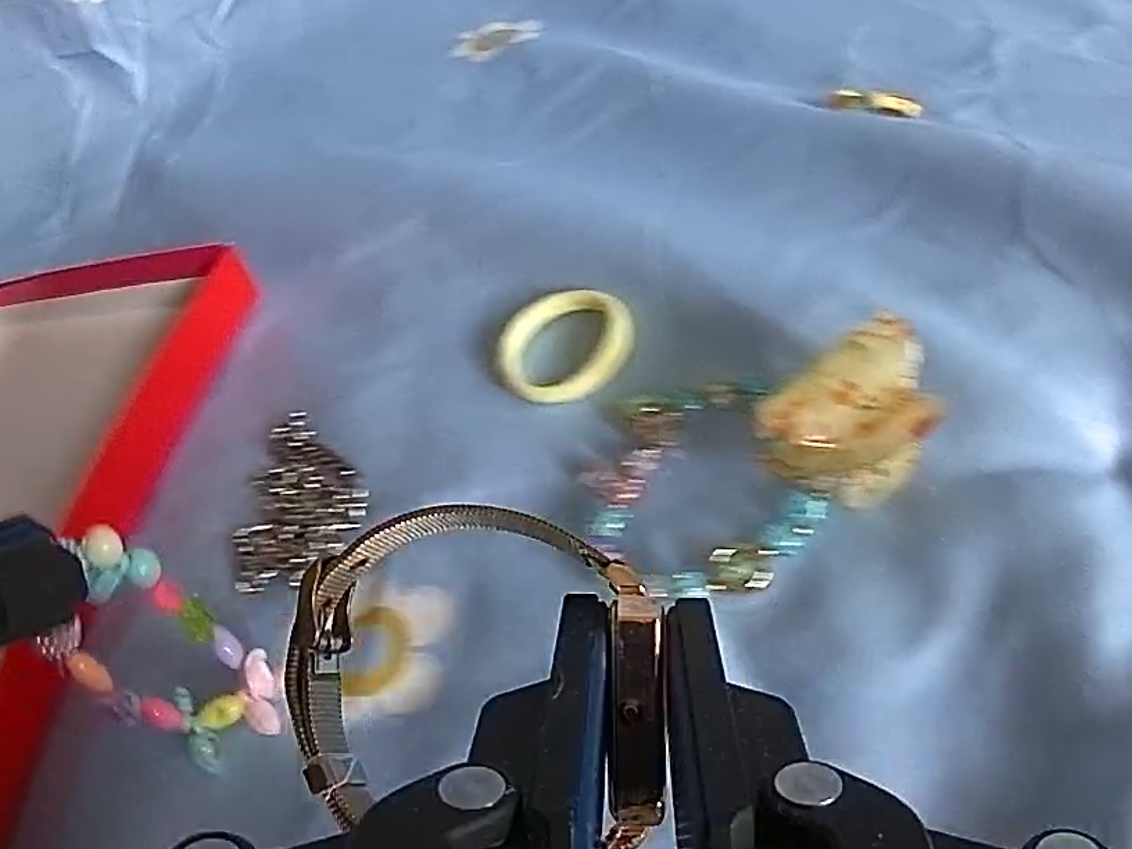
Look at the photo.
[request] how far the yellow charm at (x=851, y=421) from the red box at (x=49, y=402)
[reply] 33.1 cm
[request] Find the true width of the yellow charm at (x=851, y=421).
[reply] 3.8 cm
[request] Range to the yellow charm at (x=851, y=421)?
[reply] 17.8 cm
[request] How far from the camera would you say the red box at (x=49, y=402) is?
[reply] 31.4 cm
